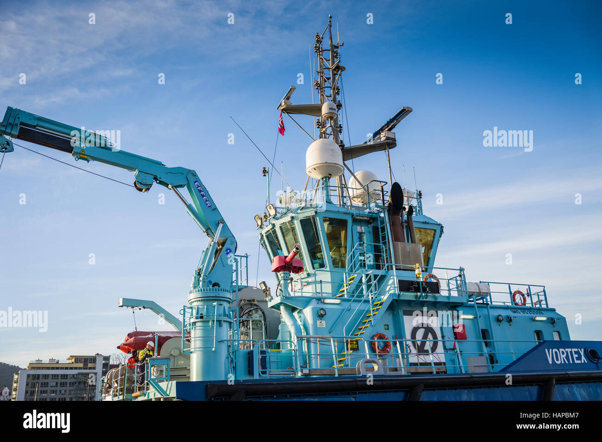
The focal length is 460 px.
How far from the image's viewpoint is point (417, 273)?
583 inches

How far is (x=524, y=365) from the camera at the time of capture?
1110 cm

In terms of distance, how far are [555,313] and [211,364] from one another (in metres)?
14.5

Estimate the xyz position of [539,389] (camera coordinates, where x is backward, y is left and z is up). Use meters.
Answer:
(-10.66, -5.56, -3.93)

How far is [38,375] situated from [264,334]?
203 feet

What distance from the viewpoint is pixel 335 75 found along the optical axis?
21156 mm

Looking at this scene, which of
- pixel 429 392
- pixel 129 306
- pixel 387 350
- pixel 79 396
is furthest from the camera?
pixel 79 396

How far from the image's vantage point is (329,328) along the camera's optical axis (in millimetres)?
13797

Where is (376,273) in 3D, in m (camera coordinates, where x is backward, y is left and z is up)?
(-15.25, -2.51, -1.74)

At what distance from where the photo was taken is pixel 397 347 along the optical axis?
46.2 feet

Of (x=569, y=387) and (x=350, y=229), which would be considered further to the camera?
(x=350, y=229)

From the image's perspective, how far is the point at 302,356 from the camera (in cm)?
1334

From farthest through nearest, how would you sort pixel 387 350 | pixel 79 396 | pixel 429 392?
pixel 79 396 → pixel 387 350 → pixel 429 392

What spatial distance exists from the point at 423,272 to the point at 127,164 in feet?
35.4

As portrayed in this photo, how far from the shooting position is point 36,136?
504 inches

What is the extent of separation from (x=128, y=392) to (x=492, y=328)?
12944 millimetres

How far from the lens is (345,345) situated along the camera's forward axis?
13.5 meters

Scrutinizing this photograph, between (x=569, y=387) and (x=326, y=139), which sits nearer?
(x=569, y=387)

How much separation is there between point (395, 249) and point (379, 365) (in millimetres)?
7164

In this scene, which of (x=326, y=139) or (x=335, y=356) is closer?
(x=335, y=356)

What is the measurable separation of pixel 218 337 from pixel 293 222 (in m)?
5.96

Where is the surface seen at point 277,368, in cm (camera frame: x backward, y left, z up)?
(-1370, 70, -442)

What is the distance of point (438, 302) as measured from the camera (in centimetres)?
1512
